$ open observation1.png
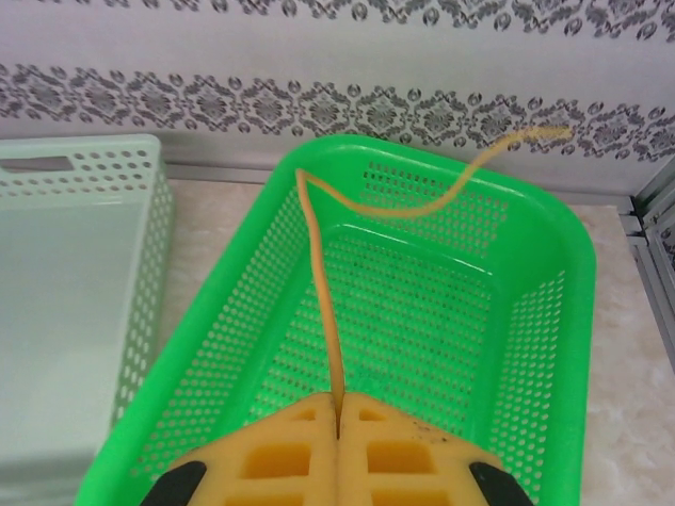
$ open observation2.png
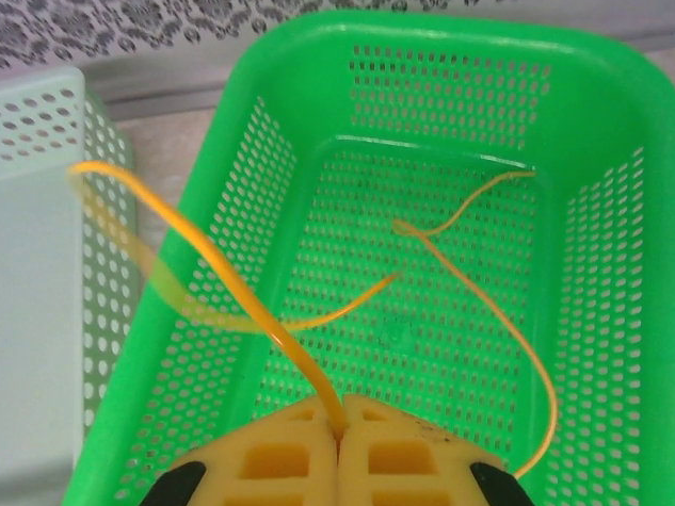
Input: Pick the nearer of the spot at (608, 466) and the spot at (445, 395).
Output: The spot at (608, 466) is closer to the camera.
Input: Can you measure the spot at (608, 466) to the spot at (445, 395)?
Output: About 3.8 in.
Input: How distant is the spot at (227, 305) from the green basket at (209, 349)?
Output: roughly 1.2 in
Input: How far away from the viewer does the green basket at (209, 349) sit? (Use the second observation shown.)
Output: It's about 10.1 in away.
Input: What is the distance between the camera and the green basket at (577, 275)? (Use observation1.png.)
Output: Around 12.3 in.
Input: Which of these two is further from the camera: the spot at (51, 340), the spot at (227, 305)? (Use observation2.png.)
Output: Looks like the spot at (51, 340).
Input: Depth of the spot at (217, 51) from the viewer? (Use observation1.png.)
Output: Around 15.3 in.
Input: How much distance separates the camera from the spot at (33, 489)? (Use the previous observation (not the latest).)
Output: Around 12.2 in.
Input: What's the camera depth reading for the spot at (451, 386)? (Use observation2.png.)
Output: Roughly 10.8 in from the viewpoint.
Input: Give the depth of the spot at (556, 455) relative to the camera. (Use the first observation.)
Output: Its depth is about 9.7 in.
